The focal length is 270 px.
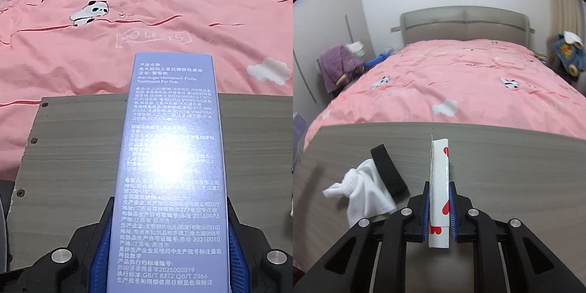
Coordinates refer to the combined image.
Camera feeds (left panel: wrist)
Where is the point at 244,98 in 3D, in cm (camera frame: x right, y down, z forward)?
(10.5, -5.2, 27.3)

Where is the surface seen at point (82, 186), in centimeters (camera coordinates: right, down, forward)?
(-5.3, 3.3, 21.6)

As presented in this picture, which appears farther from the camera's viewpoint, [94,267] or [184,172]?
[184,172]

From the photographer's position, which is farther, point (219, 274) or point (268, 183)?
point (268, 183)

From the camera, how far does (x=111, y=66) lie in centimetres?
44.0

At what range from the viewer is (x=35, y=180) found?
0.725 ft

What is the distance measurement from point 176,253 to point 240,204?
0.429 feet

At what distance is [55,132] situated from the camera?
0.252m

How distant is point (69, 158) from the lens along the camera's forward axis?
0.765 ft

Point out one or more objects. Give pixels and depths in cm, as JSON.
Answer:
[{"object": "purple toothpaste box", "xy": [169, 196], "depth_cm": 10.0}, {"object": "table", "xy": [80, 130], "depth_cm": 25.1}]

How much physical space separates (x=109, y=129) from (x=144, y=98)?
131 mm

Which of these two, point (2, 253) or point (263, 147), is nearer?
point (2, 253)

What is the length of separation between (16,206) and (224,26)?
49.3 cm

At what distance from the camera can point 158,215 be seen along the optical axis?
3.80 inches

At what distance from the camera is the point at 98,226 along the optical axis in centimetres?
9.4

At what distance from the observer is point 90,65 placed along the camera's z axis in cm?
44.3

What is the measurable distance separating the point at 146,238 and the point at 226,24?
1.727ft

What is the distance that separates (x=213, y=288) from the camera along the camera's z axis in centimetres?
8.1
